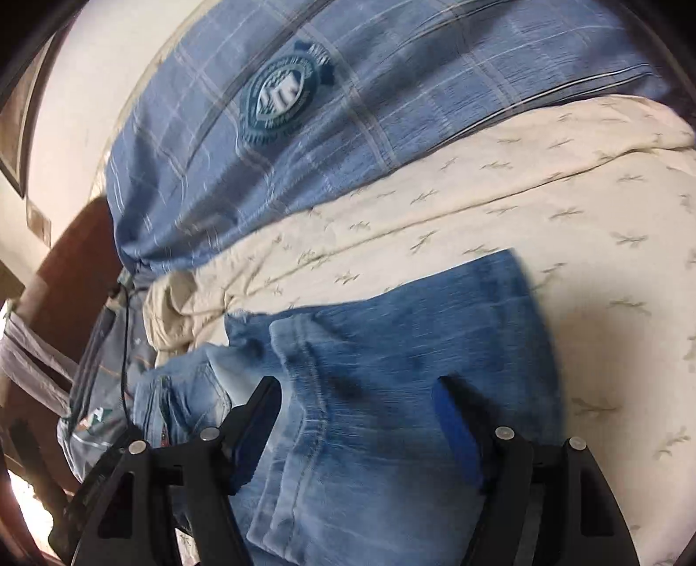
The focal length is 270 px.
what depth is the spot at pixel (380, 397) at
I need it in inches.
The camera is 5.1 in from the spot at pixel (380, 397).
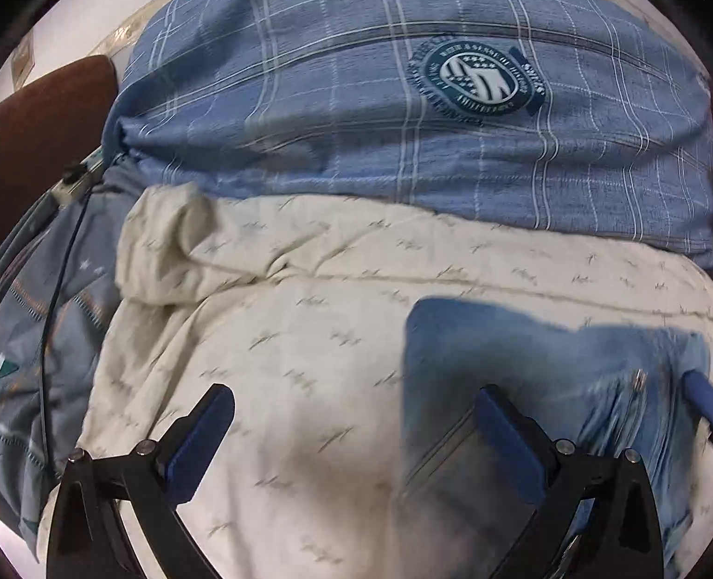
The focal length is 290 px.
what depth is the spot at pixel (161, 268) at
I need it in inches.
The camera is 8.2 in from the spot at pixel (161, 268).
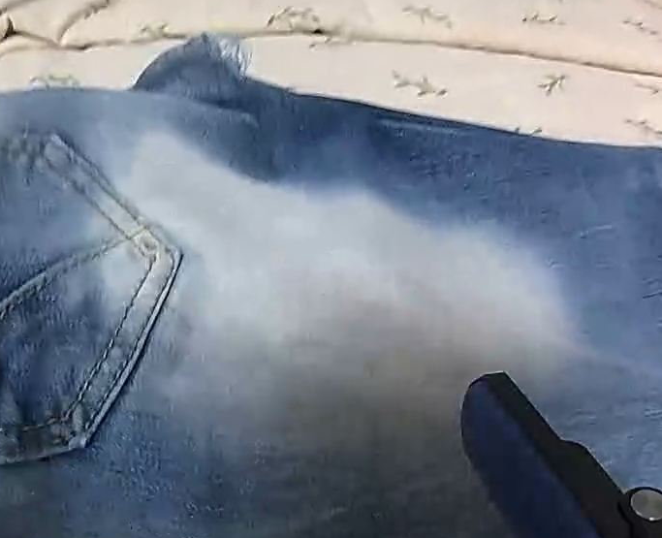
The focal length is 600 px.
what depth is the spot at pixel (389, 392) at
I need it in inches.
The camera is 6.3 in from the spot at pixel (389, 392).
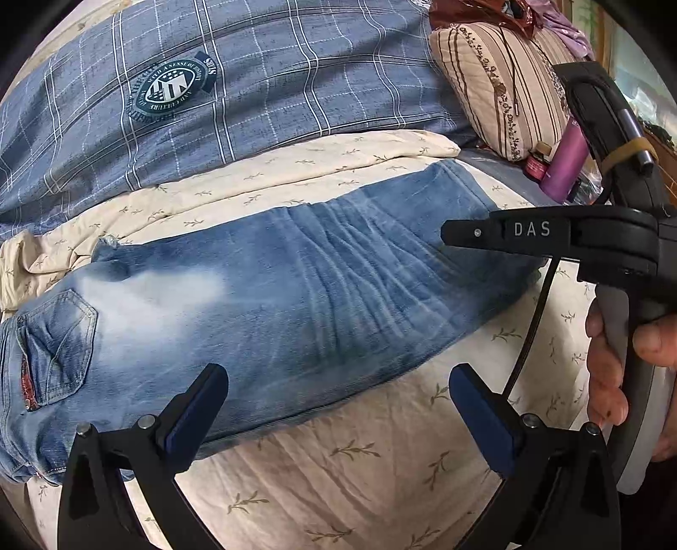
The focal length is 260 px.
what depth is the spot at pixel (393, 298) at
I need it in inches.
The camera is 6.8 in from the spot at pixel (393, 298).
